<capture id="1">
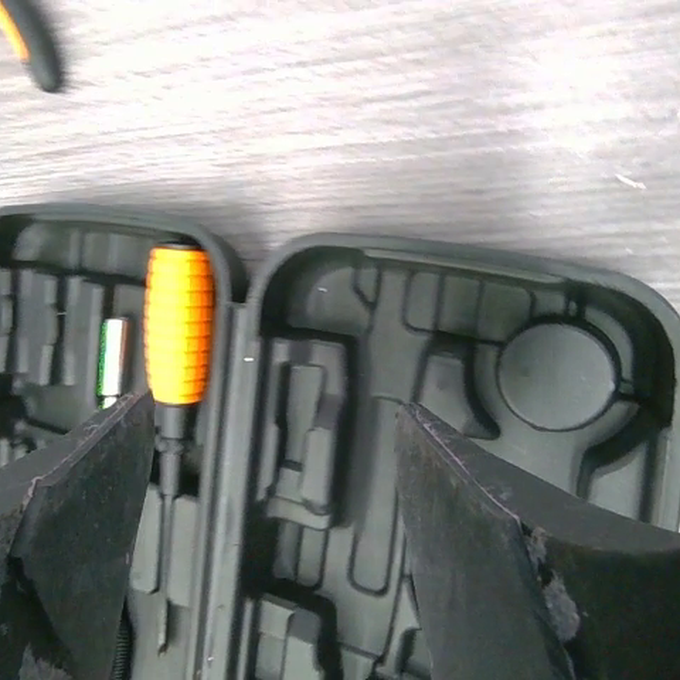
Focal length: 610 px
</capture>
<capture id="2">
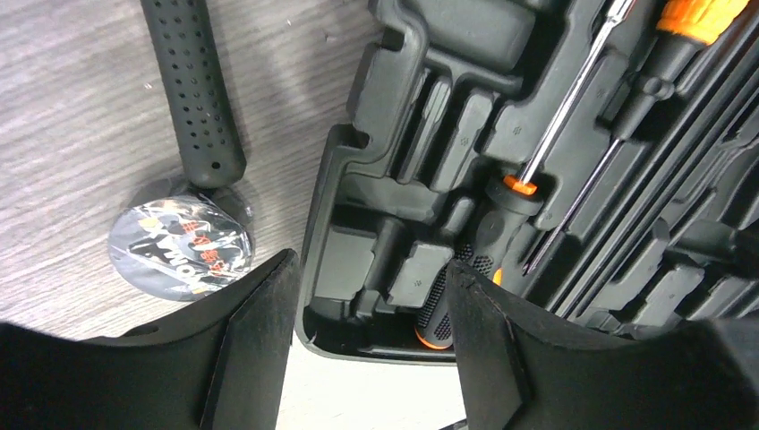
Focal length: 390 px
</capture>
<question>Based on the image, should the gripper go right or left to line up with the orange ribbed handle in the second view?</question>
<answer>Right.</answer>
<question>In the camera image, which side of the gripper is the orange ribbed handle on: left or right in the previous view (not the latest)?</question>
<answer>Left.</answer>
